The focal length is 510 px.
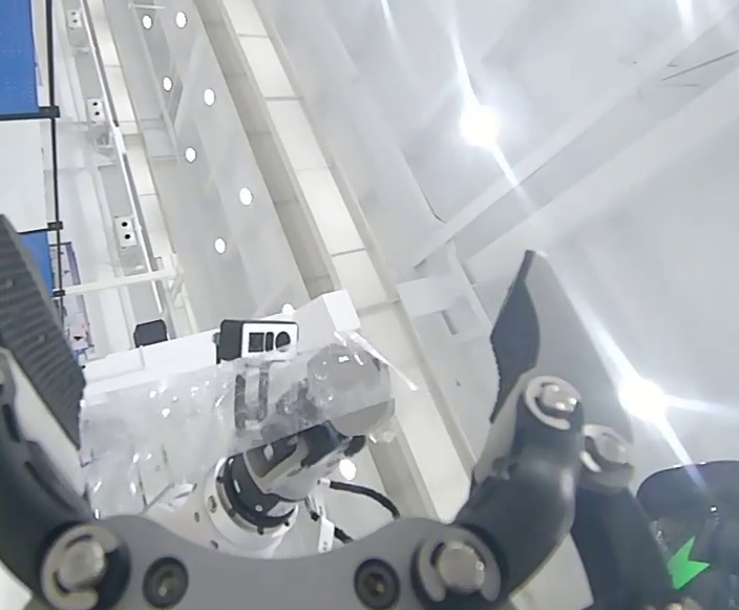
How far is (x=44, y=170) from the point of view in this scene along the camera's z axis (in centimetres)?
307.5

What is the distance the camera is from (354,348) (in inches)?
13.05

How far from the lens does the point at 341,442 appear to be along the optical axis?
33.3cm

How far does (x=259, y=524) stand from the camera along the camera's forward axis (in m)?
0.370

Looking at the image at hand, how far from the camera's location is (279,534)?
0.385m

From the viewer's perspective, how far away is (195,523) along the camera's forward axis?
14.85 inches

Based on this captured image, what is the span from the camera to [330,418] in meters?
0.311

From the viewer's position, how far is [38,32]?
7.088ft

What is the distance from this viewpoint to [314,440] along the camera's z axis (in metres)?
0.330
